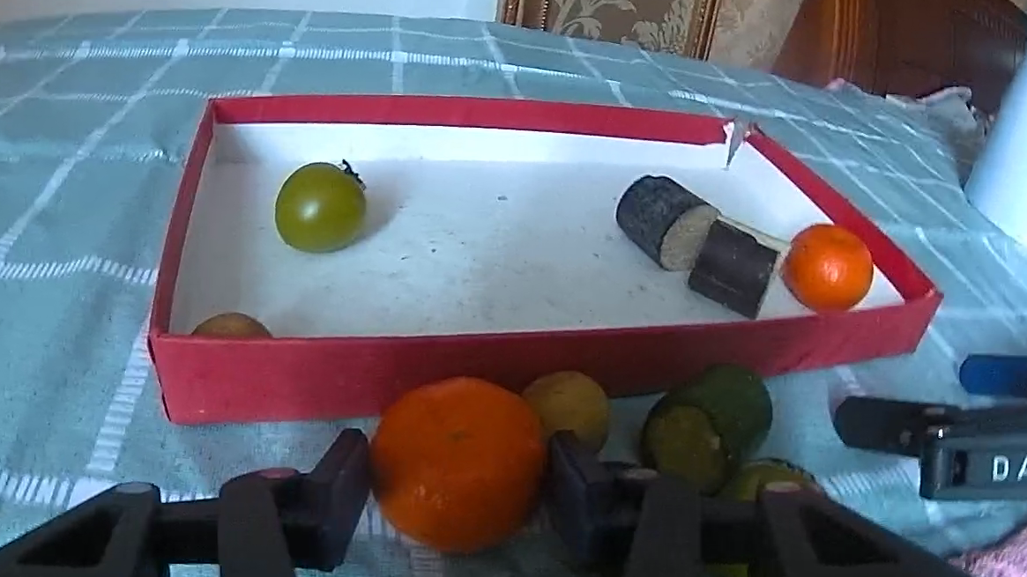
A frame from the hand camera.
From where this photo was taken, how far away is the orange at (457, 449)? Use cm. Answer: 14.1
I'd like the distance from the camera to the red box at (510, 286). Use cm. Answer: 25.5
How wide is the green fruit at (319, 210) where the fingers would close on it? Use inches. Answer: 1.3
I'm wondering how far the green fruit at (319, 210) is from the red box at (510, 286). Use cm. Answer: 7.8
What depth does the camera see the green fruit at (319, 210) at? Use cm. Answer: 23.8
